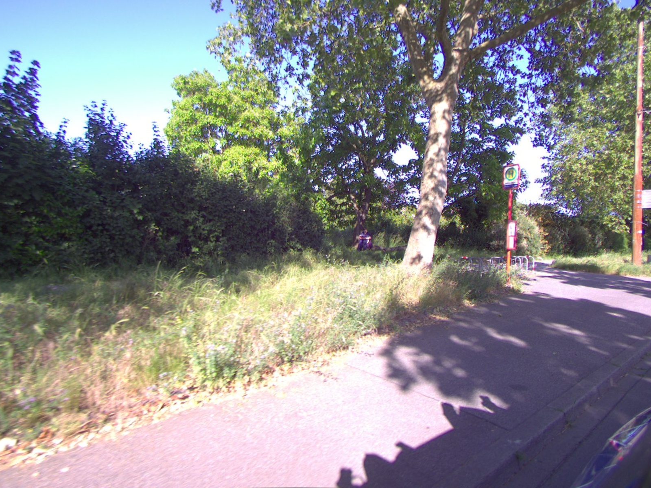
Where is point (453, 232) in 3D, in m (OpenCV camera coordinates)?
(7.94, -0.68, 25.77)

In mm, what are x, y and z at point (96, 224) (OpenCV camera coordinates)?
(-5076, -411, 8597)

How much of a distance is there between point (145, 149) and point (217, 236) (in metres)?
2.95

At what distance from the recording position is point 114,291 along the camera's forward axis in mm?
5575

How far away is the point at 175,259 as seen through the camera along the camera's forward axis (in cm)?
1022

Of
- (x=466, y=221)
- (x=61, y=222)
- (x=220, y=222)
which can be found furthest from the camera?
(x=466, y=221)

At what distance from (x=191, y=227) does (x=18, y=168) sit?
391 centimetres

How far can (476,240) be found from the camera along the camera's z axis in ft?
80.1

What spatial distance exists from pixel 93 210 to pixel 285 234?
5563 millimetres

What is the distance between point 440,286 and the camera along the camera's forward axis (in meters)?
7.02

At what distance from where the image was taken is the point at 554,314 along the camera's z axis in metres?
7.62

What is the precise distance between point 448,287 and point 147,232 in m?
6.97

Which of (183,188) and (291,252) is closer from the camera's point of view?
(183,188)

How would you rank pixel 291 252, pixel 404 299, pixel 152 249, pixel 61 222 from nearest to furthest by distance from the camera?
pixel 404 299 < pixel 61 222 < pixel 152 249 < pixel 291 252

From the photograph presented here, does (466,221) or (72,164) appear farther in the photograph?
(466,221)

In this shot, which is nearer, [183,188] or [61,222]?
[61,222]

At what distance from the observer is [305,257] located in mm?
12721

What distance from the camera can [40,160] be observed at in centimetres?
813

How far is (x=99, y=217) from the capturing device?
340 inches

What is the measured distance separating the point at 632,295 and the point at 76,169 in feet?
46.0

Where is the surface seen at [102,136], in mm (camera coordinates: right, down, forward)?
(-5257, -2436, 9153)

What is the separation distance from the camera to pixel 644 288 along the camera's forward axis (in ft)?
41.3

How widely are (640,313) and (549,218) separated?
21.2 m
